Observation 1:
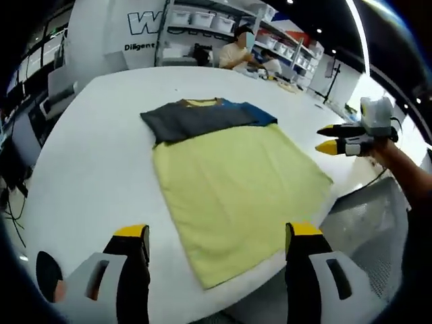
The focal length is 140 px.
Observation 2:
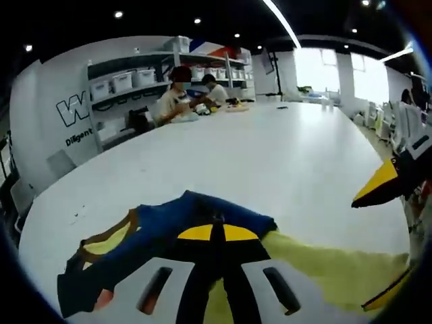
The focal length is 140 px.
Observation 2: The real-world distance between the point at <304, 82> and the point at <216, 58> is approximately 144.6 in.
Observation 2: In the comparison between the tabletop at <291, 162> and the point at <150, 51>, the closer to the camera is the tabletop at <291, 162>.
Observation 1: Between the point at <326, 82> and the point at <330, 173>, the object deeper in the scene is the point at <326, 82>.
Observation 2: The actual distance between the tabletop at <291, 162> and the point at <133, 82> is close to 86.6 in.
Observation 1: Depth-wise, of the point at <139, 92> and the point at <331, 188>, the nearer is the point at <331, 188>.
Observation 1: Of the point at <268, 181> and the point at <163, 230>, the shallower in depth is the point at <163, 230>.
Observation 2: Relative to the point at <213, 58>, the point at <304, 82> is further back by 61.4 in.
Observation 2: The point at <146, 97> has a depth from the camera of 88.7 in.
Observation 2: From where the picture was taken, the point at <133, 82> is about 61.2 in away.
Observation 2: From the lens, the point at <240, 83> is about 153.3 in away.
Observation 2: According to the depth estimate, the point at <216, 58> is 100.4 in from the camera.
